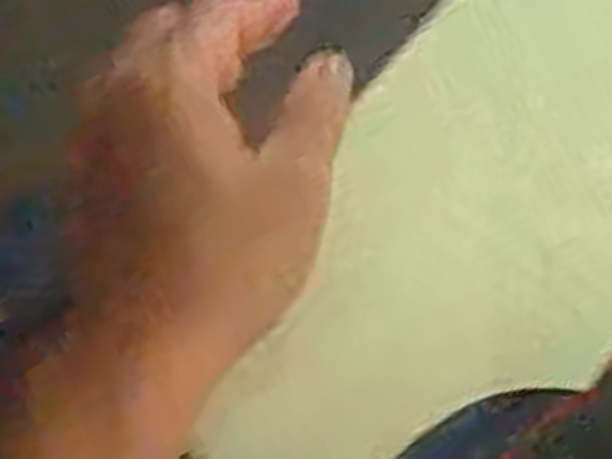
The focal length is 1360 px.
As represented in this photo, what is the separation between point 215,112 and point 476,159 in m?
0.174

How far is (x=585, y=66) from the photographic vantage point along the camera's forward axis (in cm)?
60.1

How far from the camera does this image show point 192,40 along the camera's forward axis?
45.0 centimetres

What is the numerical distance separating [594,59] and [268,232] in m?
0.221

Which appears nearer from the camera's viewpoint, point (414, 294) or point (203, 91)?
point (203, 91)

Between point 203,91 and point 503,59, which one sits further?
point 503,59

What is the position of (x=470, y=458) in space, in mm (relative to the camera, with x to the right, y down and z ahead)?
(67, 93, 548)

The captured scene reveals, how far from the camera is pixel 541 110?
0.597 meters

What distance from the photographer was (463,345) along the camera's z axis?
56.0cm

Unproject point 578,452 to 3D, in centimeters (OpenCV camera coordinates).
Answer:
(11.0, 9.0, 54.6)

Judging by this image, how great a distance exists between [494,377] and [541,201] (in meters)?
0.082

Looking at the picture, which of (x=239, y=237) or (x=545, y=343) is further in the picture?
(x=545, y=343)

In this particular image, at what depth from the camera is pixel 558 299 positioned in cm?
56.8

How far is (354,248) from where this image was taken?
57.0 centimetres

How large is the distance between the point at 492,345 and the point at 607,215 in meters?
0.078

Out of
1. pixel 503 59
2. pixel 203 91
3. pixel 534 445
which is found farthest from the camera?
pixel 503 59

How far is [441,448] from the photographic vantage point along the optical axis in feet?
1.801

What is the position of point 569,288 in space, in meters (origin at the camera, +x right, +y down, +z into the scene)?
(0.111, 0.025, 0.570)

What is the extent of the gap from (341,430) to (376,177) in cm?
11.0

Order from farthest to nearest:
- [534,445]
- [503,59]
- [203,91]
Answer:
[503,59] → [534,445] → [203,91]

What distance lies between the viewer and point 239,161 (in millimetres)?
451

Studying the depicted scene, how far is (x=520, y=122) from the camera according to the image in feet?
1.955

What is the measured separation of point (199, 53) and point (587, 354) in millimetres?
216
